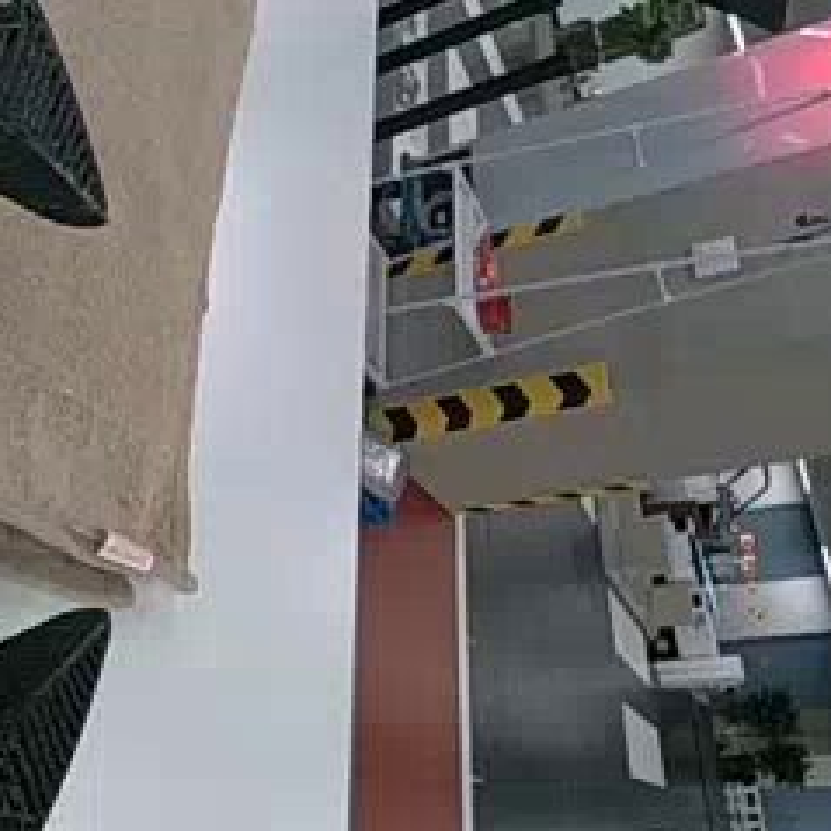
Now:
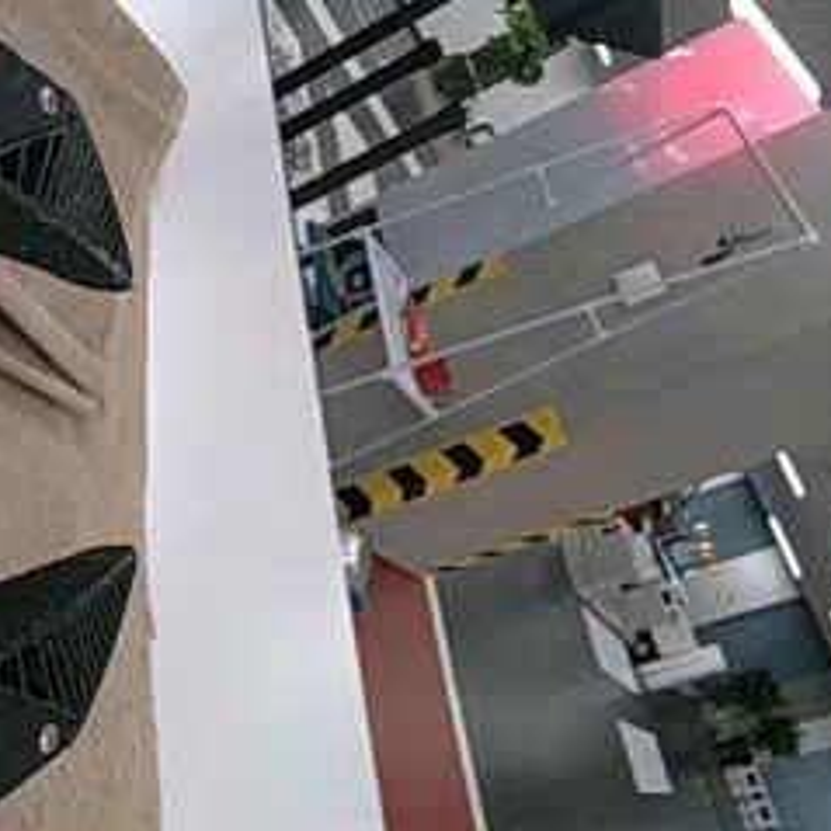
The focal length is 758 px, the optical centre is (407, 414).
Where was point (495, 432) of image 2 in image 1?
[545, 378]
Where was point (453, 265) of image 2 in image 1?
[536, 214]
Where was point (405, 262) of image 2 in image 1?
[489, 204]
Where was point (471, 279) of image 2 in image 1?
[550, 230]
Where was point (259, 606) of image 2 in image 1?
[284, 334]
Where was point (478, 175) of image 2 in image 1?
[576, 127]
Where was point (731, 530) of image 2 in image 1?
[779, 551]
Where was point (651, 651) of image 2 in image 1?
[671, 650]
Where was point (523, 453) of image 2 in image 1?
[569, 403]
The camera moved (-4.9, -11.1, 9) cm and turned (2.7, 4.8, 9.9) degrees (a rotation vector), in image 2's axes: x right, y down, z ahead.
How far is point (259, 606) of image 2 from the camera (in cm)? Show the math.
In image 1: (284, 334)
Lens distortion: small
With the camera's turn undone = (284, 334) rotated by (-2.7, -4.8, -9.9) degrees = (209, 397)
Parallax in y = 397 − 606 = -209 px
Pixels from centre = 397 − 414 = -17 px
Depth = (focal length × move down − pixels from centre × move ahead) ÷ parallax = (758 × (-11.1) − (-17) × 9) ÷ (-209) = (-8413.8 − (-153)) ÷ (-209) = -8260.8 ÷ (-209) = 39.5 cm
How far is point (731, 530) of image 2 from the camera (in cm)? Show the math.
In image 1: (779, 551)
Lens distortion: small
With the camera's turn undone = (779, 551) rotated by (-2.7, -4.8, -9.9) degrees = (726, 523)
Parallax in y = 523 − 530 = -7 px, too small to triangulate
Depth ≈ 1343.1 cm
